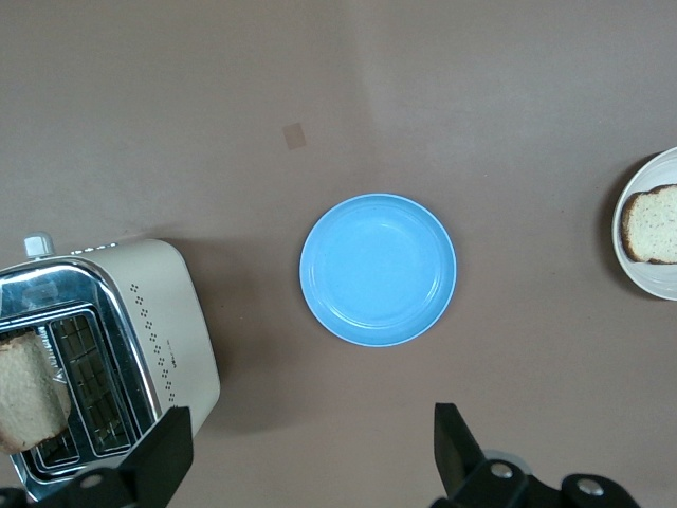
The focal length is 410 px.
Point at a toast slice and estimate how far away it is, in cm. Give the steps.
Position in the image: (650, 212)
Endpoints: (648, 191), (648, 261)
Size in the image = 261 - 191 = 70 px
Real size ≈ 9.0 cm
Distance = focal length × real size / size in the image = 410 × 9.0 / 70 = 52.7 cm
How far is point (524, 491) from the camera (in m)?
0.097
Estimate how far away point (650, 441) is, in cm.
57.9
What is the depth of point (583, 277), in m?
0.544
